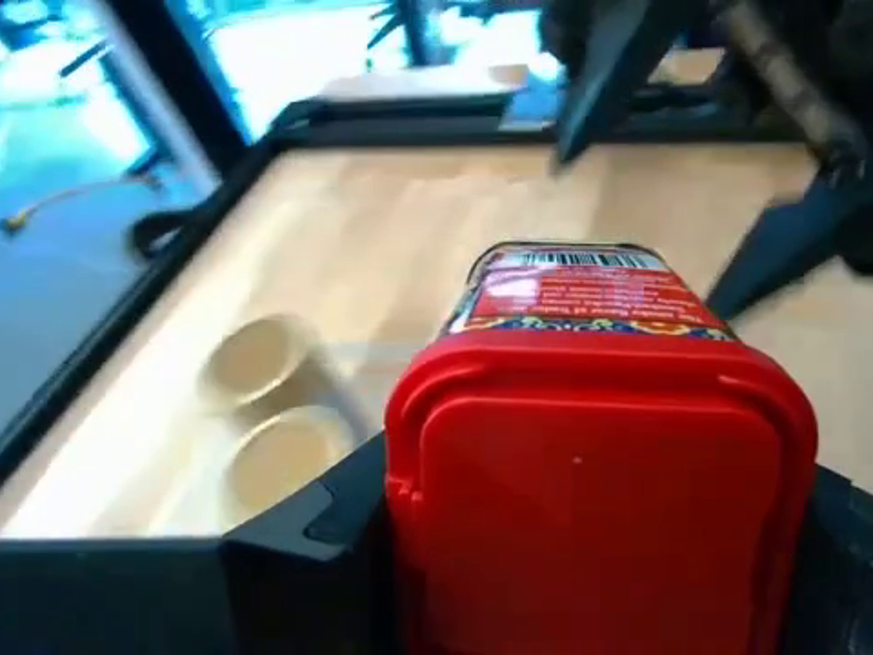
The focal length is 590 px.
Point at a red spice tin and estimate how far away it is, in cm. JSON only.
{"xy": [602, 433], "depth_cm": 6.2}
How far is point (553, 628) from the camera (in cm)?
6.9
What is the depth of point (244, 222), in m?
0.613
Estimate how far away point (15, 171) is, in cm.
307.5
